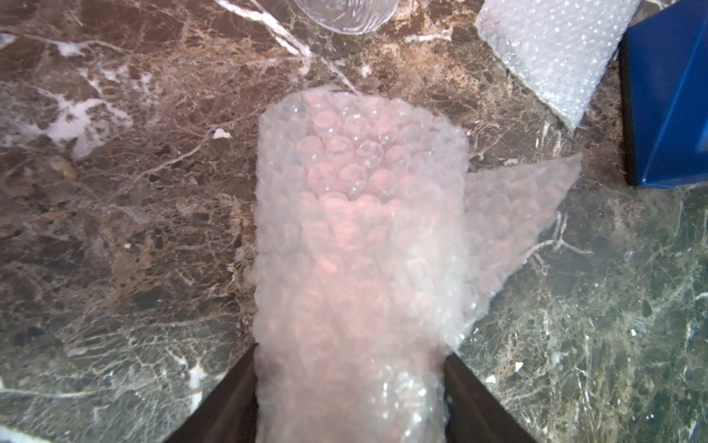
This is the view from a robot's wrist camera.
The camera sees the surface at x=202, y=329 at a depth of 13 cm.
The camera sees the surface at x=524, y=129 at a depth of 21 cm.
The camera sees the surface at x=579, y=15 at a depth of 22 cm.
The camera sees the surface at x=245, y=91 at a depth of 14 cm.
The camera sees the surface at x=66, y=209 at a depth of 12 cm.
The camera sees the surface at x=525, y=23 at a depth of 20 cm.
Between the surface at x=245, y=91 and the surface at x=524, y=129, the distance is 22 cm.
